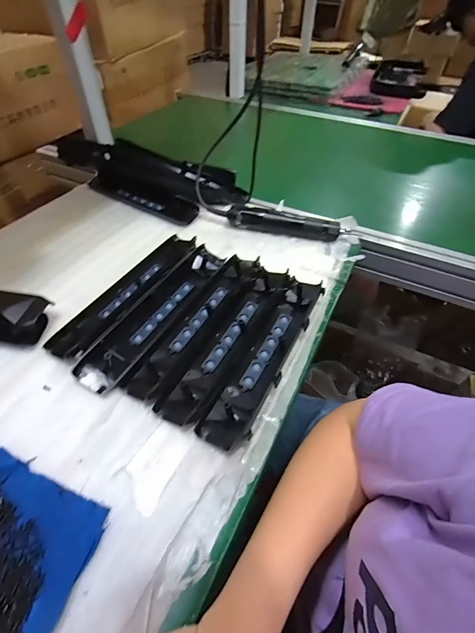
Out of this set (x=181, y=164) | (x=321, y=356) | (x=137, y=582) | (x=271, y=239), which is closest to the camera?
(x=137, y=582)

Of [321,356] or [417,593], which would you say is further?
[321,356]

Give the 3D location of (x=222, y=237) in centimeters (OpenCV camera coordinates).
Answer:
(-2.6, -13.9, 56.6)

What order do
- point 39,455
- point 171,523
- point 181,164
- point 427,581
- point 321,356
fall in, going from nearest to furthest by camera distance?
point 427,581 → point 171,523 → point 39,455 → point 181,164 → point 321,356

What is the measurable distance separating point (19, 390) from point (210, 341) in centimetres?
22.4

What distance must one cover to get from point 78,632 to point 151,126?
48.72 inches

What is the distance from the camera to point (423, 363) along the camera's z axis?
3.857 feet

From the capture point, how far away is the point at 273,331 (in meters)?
0.428

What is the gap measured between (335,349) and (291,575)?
93.6 centimetres

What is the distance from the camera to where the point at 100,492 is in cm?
29.7

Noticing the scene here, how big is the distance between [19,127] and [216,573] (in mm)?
1297

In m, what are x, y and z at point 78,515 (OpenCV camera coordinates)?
(-0.140, 0.176, 0.285)

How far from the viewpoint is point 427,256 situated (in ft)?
1.875

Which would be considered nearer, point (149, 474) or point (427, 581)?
point (427, 581)

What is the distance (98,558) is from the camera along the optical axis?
26.5 cm

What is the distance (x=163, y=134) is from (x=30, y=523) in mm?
1168

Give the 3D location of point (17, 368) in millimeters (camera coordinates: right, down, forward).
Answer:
(-265, 62, 388)

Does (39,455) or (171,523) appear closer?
(171,523)

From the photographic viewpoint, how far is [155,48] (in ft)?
4.046

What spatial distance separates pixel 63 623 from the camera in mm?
239

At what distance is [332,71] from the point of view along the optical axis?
134.4 centimetres

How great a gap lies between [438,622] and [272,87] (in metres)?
1.437

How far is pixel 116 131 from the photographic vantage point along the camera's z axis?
1070mm
